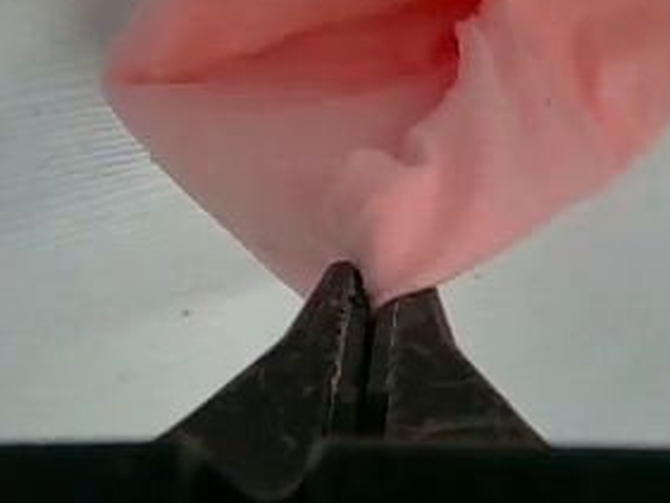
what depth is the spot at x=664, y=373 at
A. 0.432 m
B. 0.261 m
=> A
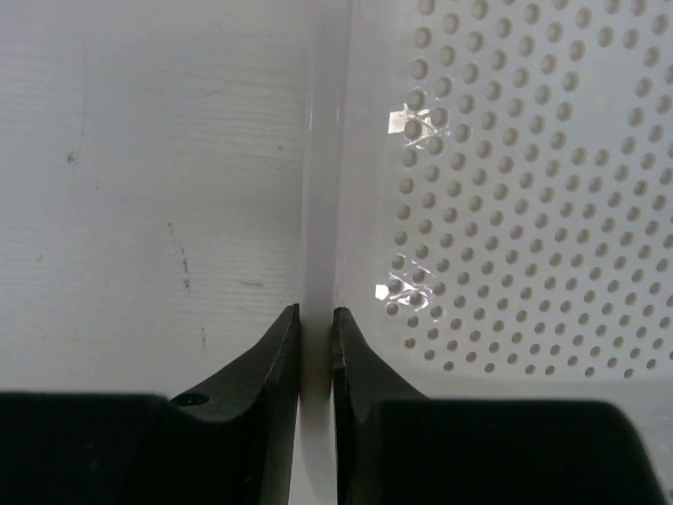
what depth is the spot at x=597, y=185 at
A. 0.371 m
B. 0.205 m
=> B
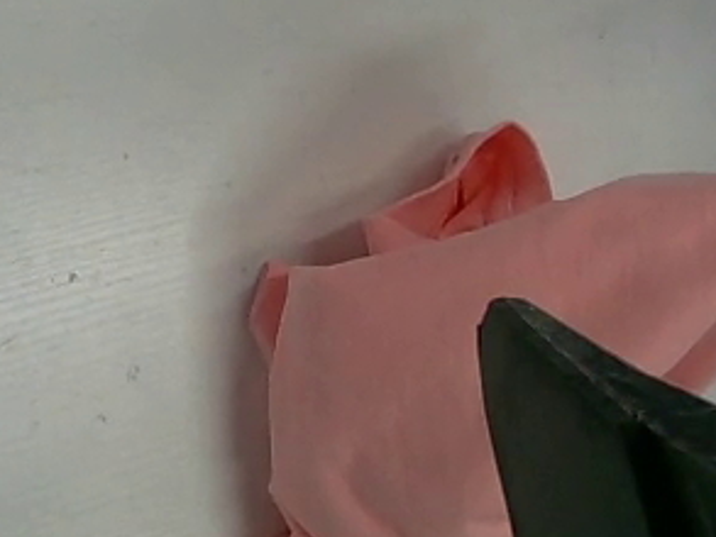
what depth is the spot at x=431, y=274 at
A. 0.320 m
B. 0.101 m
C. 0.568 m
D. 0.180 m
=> A
